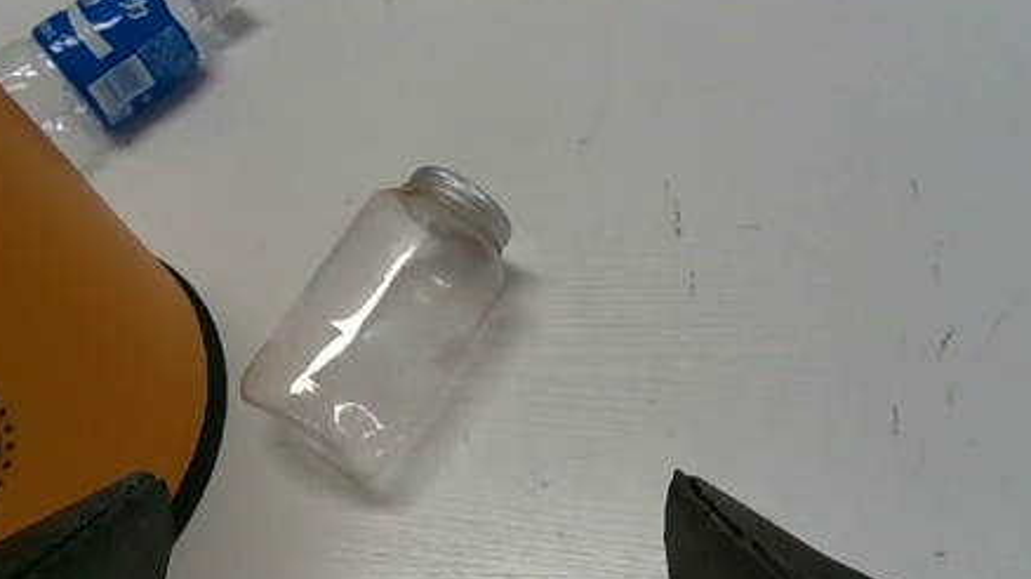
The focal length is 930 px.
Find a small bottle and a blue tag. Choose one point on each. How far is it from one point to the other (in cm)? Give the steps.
Small bottle: pixel (356, 363), depth ≈ 38.8 cm
Blue tag: pixel (121, 50), depth ≈ 49.9 cm
Offset across the image ≈ 22.4 cm
Depth offset = 49.9 − 38.8 = 11.1 cm
Distance = √(offset across the image² + depth offset²) = √(22.4² + 11.1²) = 25.0 cm
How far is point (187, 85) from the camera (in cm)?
54.7
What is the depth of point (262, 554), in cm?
40.1
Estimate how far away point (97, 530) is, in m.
0.119
